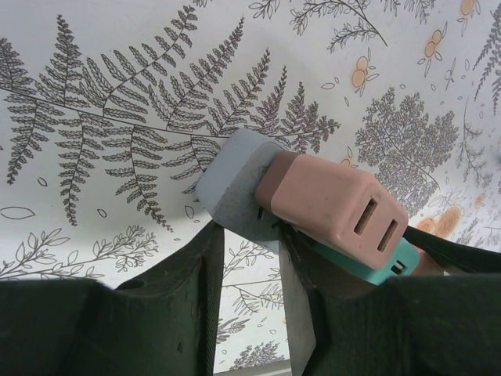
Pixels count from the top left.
The grey power strip at [235, 180] closer than 68 mm to the fingertips? Reply YES or NO.
=> YES
